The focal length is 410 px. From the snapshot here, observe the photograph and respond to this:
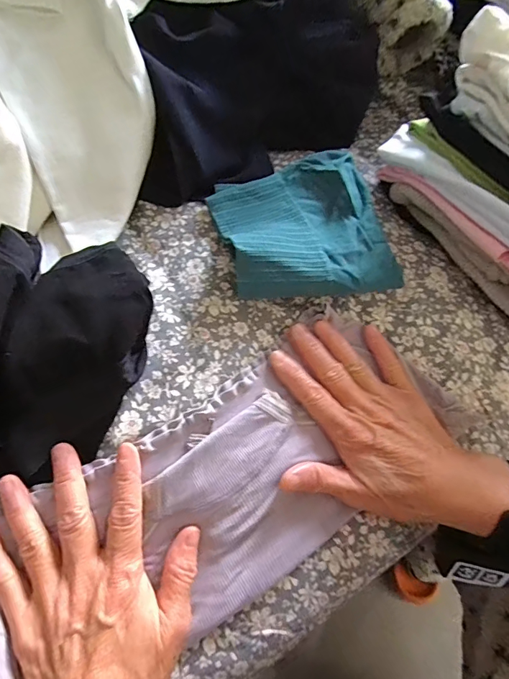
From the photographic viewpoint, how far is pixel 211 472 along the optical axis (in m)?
0.283

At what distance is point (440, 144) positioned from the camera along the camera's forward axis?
1.191 feet

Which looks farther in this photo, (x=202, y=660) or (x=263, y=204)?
(x=263, y=204)

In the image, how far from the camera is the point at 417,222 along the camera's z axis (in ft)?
1.292

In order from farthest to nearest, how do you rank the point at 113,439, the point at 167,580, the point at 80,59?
the point at 80,59
the point at 113,439
the point at 167,580

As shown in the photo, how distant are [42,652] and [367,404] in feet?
0.838

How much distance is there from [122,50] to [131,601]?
40.5 centimetres

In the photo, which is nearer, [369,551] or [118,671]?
[118,671]

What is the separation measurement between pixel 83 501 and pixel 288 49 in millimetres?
428

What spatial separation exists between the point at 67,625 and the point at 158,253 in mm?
276

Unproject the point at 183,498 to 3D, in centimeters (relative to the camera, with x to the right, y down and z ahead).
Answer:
(-4.7, 10.6, 27.7)

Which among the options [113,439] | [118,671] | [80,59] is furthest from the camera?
[80,59]

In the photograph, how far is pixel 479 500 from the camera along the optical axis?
0.264 metres

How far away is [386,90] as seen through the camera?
484mm

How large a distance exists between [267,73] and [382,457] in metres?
0.361

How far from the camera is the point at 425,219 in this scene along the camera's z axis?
38.1 cm

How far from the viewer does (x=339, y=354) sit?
0.330 m

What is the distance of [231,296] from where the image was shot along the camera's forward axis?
0.341 metres

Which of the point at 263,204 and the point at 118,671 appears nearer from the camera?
the point at 118,671

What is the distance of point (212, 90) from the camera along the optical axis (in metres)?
0.375

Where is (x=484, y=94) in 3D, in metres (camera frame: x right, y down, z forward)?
(0.181, -0.192, 0.325)

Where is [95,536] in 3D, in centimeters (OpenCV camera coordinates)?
(-10.2, 12.7, 26.7)

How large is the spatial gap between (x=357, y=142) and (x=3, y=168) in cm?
34.5
